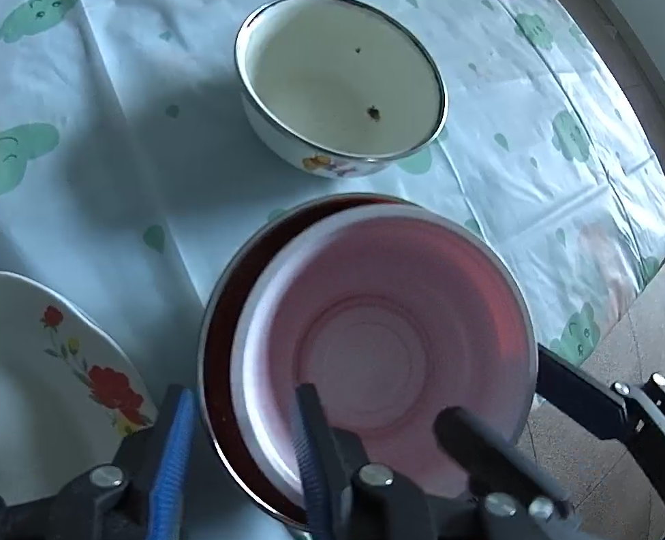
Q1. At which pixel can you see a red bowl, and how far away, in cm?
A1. <223, 372>, 11.8 centimeters

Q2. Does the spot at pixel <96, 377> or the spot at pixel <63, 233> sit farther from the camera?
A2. the spot at pixel <63, 233>

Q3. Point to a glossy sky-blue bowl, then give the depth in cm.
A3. glossy sky-blue bowl not found

